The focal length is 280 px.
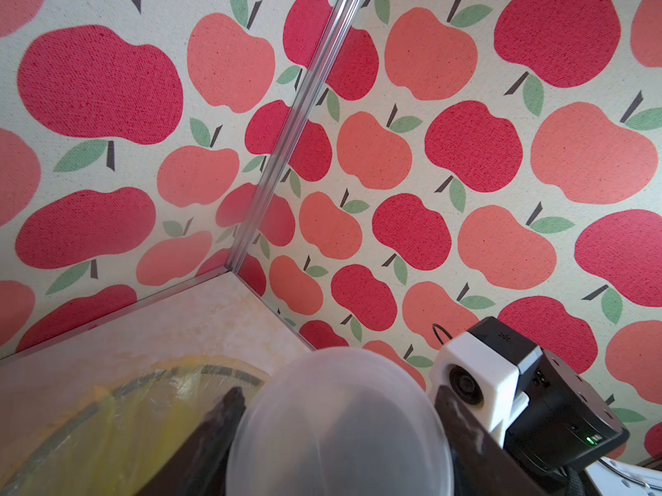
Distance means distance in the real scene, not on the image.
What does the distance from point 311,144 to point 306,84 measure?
0.12 m

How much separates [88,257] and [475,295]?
73.4 centimetres

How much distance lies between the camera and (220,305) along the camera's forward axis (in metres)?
0.70

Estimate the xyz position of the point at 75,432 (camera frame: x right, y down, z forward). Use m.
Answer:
(-0.179, 0.122, 0.202)

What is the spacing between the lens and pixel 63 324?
50.3 centimetres

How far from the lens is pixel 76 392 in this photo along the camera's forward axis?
441 millimetres

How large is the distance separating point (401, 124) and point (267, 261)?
1.652 ft

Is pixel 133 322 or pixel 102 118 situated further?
pixel 133 322

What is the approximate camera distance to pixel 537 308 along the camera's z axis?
0.56m

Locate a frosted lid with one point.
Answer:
(339, 424)

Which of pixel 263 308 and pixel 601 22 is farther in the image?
pixel 263 308

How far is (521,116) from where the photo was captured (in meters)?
0.50

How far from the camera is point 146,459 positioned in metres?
0.26

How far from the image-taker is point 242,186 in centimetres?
69.9

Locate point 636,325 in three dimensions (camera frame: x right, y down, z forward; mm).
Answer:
(570, 136, 501)

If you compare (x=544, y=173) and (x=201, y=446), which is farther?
(x=544, y=173)

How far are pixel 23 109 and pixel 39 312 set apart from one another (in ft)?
1.00

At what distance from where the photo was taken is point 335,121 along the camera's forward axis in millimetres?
651
